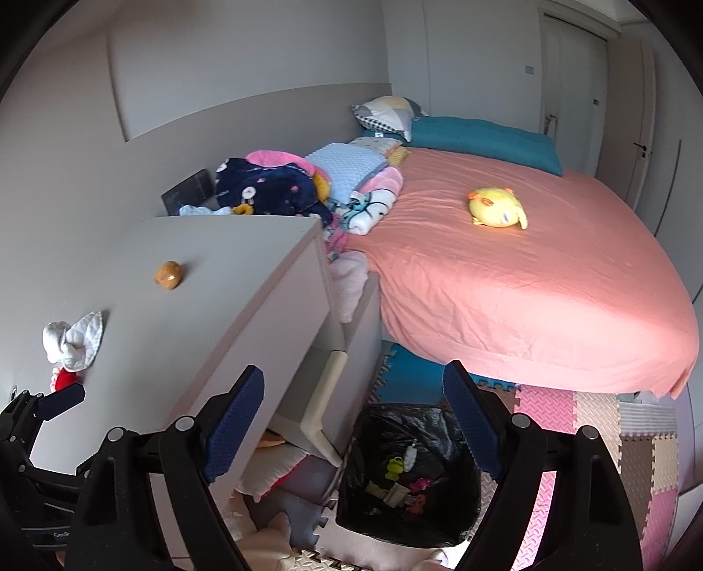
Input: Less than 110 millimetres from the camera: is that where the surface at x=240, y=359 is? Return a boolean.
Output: False
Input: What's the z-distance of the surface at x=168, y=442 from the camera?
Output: The depth of the surface at x=168, y=442 is 5.9 centimetres.
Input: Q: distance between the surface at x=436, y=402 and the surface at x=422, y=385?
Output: The 3D distance between the surface at x=436, y=402 and the surface at x=422, y=385 comes to 8.7 centimetres.
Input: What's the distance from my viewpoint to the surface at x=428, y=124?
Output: From the lens, the surface at x=428, y=124 is about 148.5 centimetres away.
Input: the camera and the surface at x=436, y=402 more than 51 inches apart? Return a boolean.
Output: False
